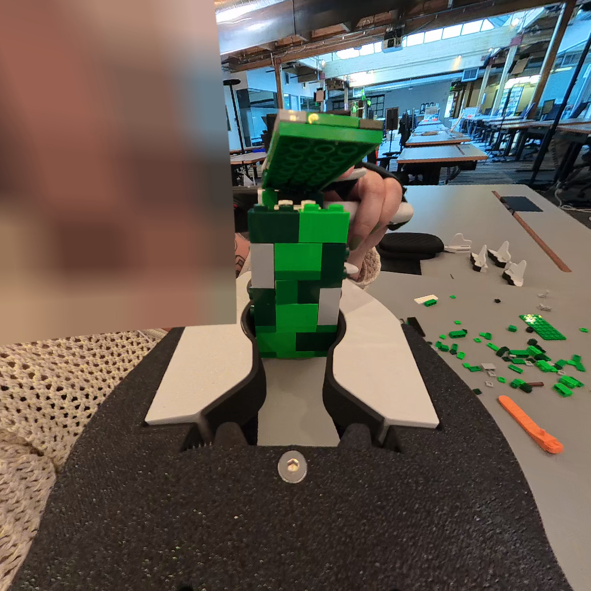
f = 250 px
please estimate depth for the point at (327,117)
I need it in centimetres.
6.9 centimetres
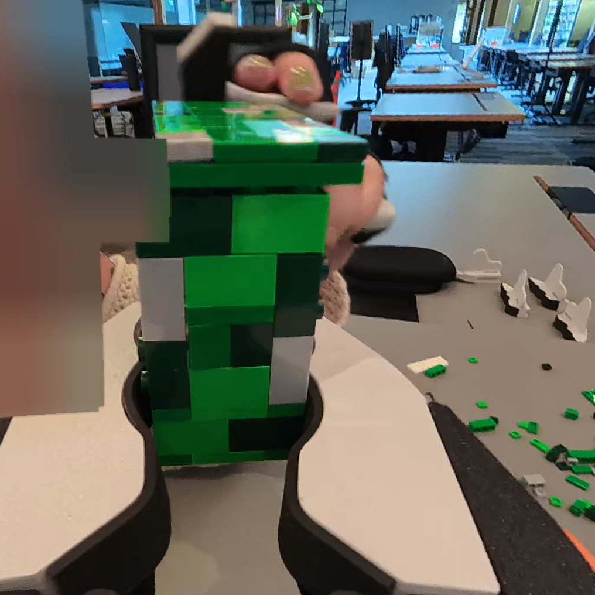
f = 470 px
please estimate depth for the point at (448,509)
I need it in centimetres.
7.3 centimetres
